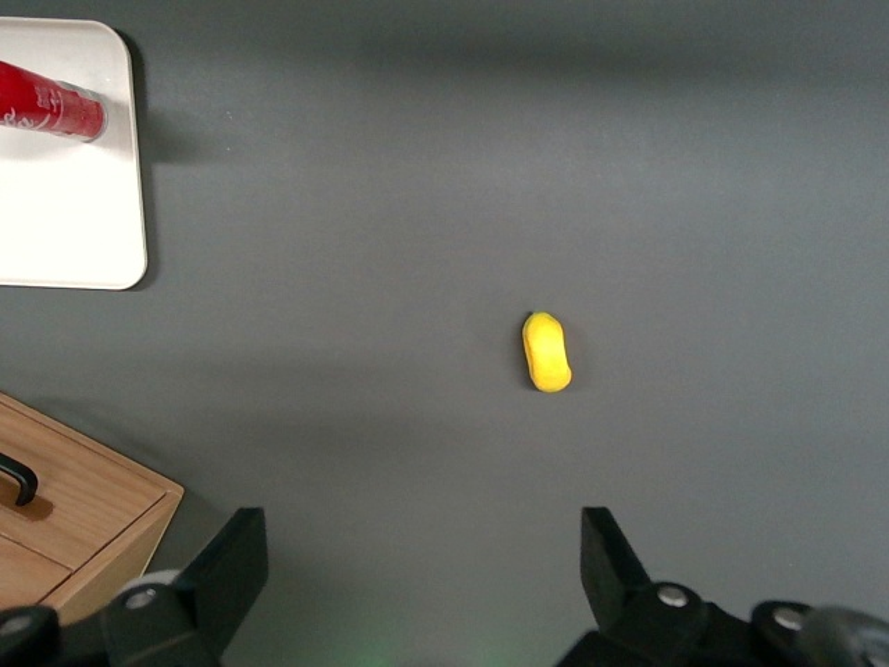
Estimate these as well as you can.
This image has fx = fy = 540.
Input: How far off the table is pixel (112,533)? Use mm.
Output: 110
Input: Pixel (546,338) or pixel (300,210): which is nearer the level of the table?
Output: pixel (300,210)
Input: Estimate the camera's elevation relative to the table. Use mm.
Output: 579
